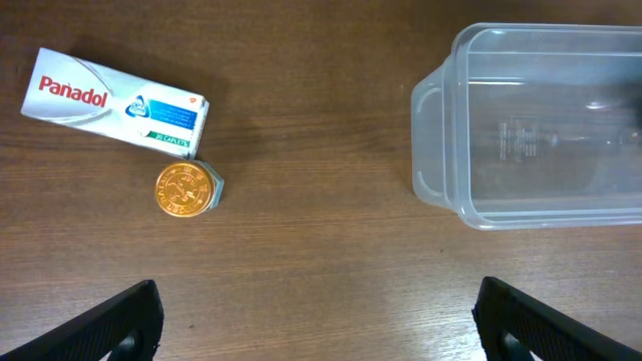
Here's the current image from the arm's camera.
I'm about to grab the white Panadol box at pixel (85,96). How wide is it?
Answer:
1.9 in
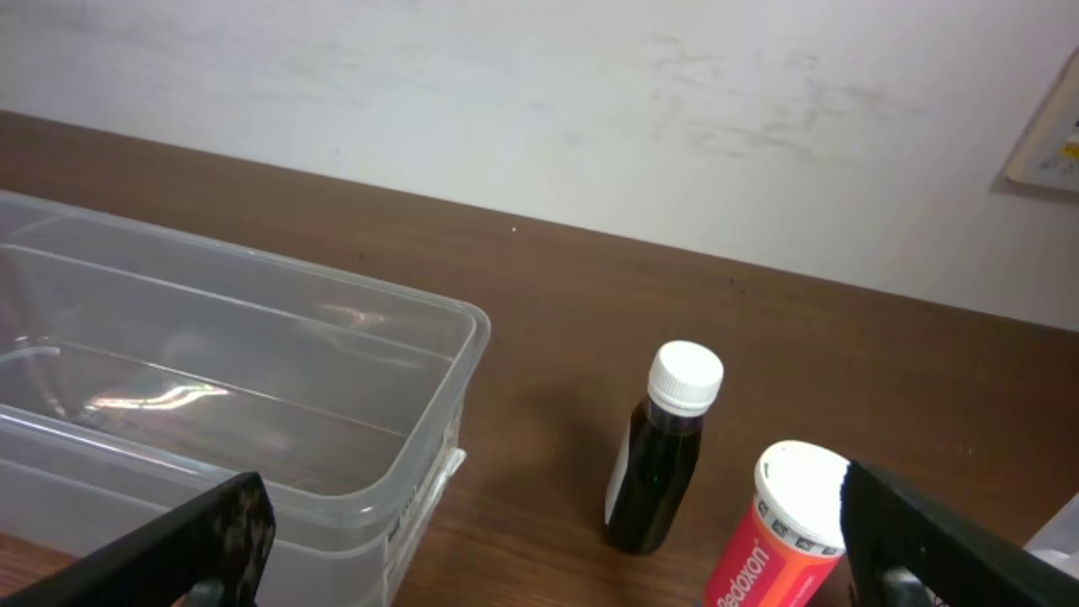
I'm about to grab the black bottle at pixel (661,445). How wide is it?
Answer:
1.3 in
